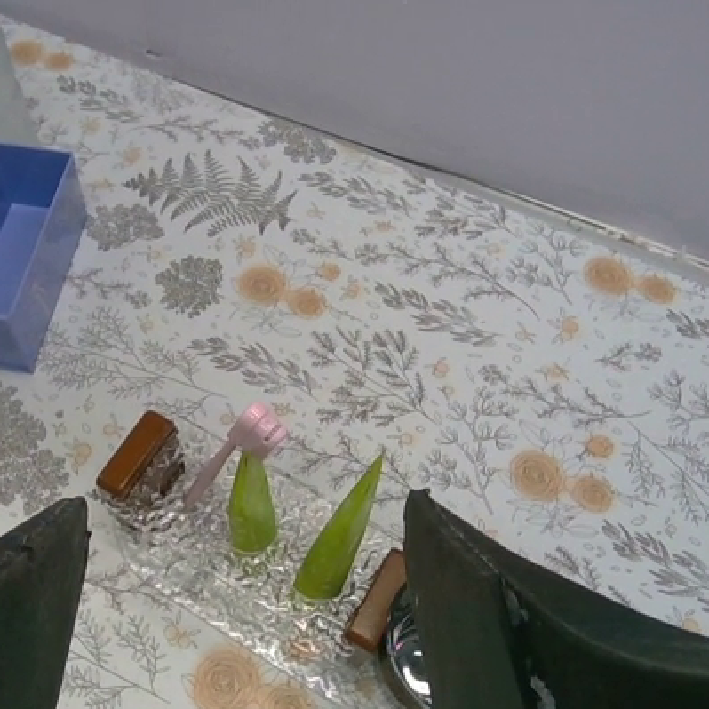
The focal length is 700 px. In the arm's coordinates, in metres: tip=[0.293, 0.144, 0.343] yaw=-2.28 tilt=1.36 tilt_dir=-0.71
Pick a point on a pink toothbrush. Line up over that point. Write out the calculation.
Pink toothbrush: at (256, 432)
Going straight down, the gripper lands at: (258, 697)
Gap right in the picture ≈ 0.001 m
Gap up in the picture ≈ 0.089 m
Picture right, in the arm's axes = (cos(yaw), sin(yaw)) = (cos(-2.28), sin(-2.28)) = (-0.651, -0.759)
Picture up, in the arm's axes = (-sin(yaw), cos(yaw)) = (0.759, -0.651)
Move = gap right · picture right + gap up · picture up = 0.001 · (-0.651, -0.759) + 0.089 · (0.759, -0.651) = (0.067, -0.059) m
Target = tip + move = (0.293, 0.144) + (0.067, -0.059) = (0.360, 0.085) m
Distance to move = √(0.067² + (-0.059)²) = 0.089 m
Lined up already (within 0.02 m)? 0.089 ≥ 0.02, so no
